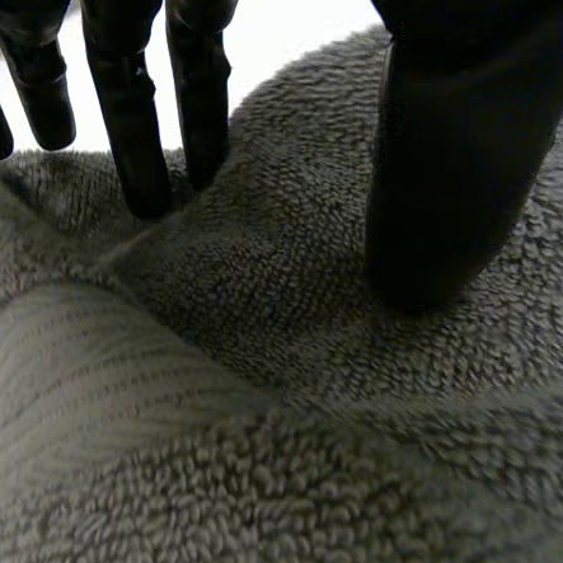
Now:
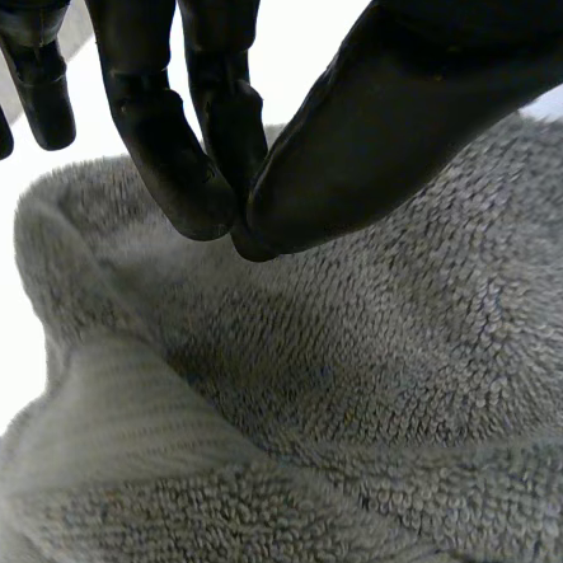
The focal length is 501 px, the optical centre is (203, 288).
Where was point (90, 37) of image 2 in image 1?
out of view
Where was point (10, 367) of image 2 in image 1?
out of view
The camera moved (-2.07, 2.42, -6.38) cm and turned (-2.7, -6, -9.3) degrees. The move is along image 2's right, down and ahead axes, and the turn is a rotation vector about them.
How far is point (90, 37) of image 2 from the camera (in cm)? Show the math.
Match in image 1: out of view, so can't triangulate
Estimated depth ≈ 89.6 cm
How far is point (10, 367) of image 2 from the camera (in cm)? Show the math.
Match in image 1: out of view, so can't triangulate
Estimated depth ≈ 34.2 cm
